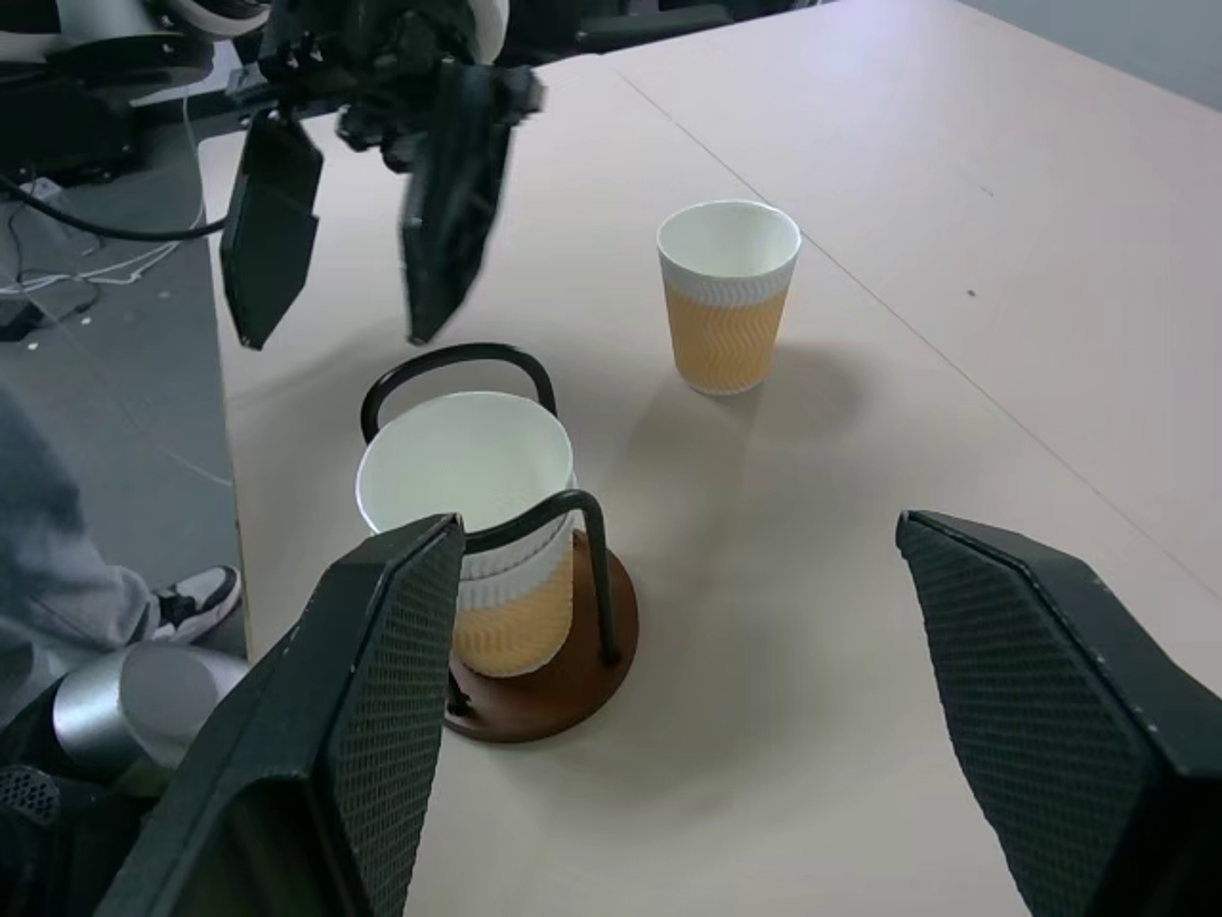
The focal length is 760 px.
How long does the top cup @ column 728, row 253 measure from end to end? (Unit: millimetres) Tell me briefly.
In real life, the top cup @ column 728, row 253 is about 103 mm long.

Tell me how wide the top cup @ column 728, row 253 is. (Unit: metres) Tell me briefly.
To fit around the top cup @ column 728, row 253, the fingers should spread 0.061 m.

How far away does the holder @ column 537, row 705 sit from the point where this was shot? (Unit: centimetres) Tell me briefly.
Looking through the camera, the holder @ column 537, row 705 is about 30.3 cm away.

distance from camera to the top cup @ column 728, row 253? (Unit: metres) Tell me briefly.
The top cup @ column 728, row 253 has a depth from the camera of 0.424 m.

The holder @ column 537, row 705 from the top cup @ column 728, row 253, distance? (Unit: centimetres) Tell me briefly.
From the holder @ column 537, row 705 to the top cup @ column 728, row 253 it is 26.6 cm.

